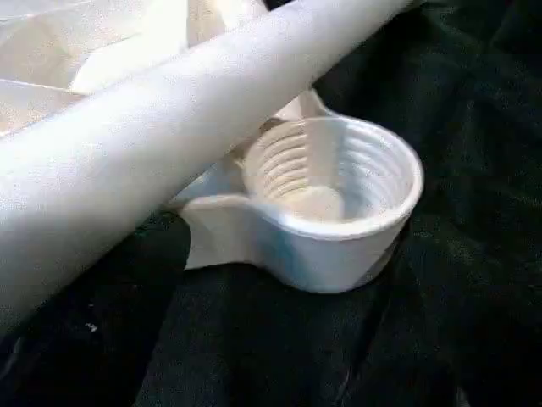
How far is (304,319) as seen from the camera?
0.381 ft

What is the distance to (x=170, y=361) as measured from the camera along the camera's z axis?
11.7 cm

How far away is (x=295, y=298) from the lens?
120 millimetres

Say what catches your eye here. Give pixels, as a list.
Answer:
- round socket [334, 192]

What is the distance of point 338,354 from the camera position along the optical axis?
10.9cm

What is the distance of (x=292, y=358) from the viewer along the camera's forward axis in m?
0.109

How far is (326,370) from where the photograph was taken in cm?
10.7

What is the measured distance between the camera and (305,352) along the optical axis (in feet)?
0.361

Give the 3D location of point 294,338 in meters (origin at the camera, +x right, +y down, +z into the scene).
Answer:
(0.008, 0.044, 0.113)

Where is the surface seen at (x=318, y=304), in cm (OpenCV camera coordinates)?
(1.7, 3.5, 11.9)

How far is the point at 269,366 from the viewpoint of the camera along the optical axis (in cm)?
10.8
